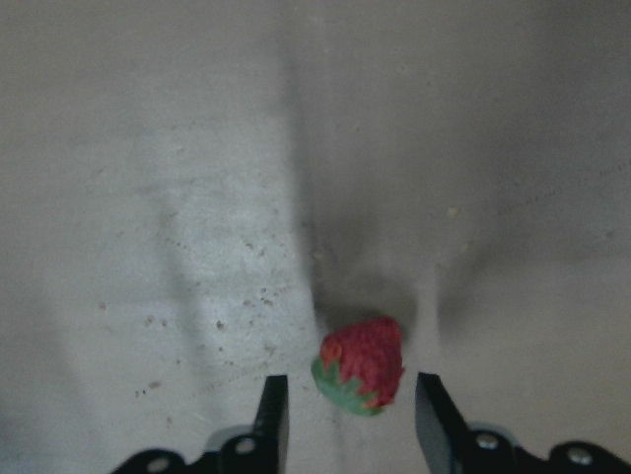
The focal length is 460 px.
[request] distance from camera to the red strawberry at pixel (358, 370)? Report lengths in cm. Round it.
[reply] 16 centimeters
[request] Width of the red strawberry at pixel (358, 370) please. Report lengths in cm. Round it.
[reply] 3 centimeters
